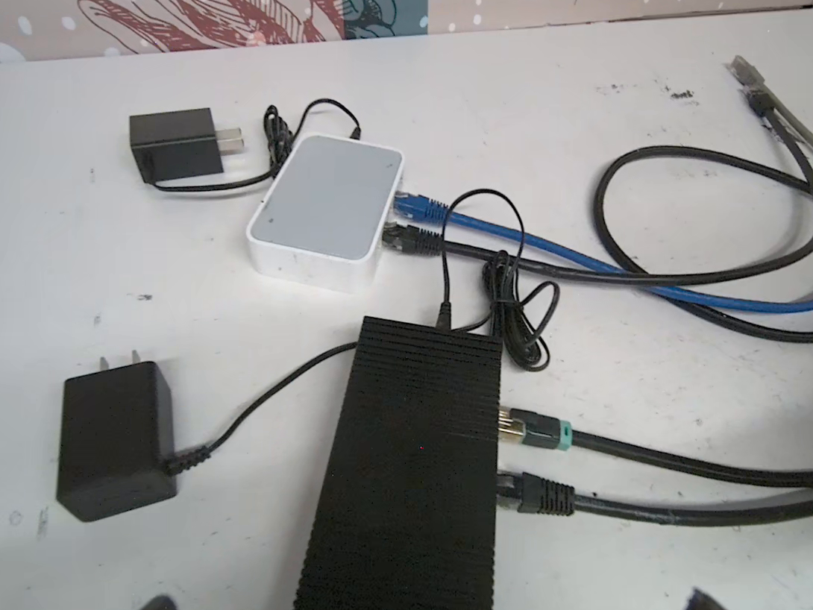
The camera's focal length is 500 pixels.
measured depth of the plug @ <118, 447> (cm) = 19
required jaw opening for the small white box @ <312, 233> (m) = 0.07
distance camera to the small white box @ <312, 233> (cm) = 27
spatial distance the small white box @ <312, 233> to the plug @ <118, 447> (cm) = 13
